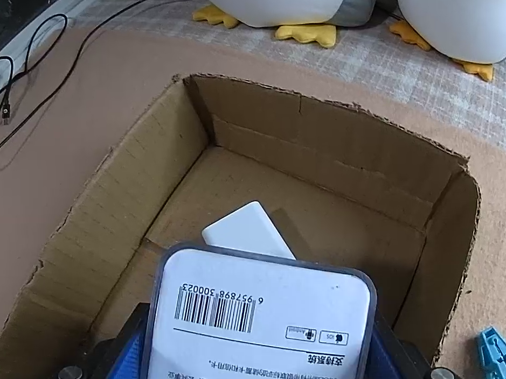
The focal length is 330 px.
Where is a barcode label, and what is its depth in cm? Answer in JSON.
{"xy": [198, 308], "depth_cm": 9.4}
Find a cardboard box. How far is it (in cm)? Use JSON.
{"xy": [356, 191], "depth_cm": 18.3}
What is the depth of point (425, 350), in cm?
10.5
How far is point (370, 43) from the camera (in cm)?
25.8
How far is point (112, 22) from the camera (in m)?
0.35
